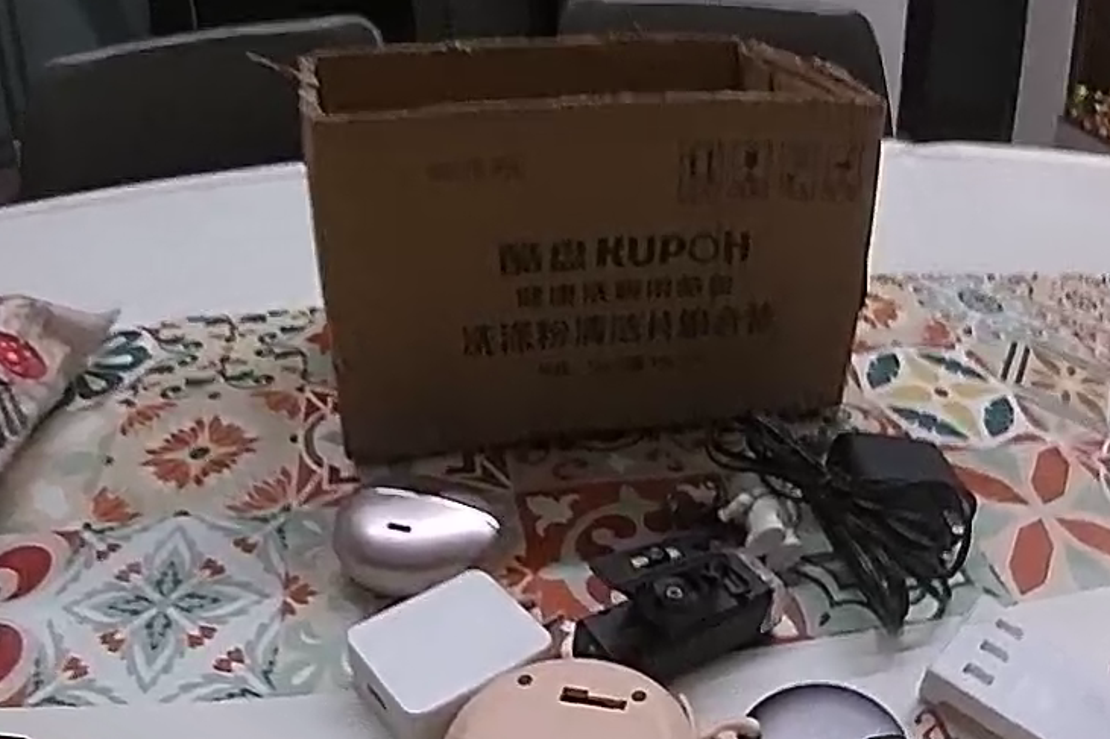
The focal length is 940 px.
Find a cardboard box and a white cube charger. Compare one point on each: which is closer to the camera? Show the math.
Cardboard box: at (577, 231), depth ≈ 33.8 cm
White cube charger: at (442, 642), depth ≈ 28.3 cm
Depths: 28.3 < 33.8
Closer to the camera: white cube charger
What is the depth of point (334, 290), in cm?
33.9
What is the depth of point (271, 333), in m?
0.51
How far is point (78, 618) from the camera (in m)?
0.33
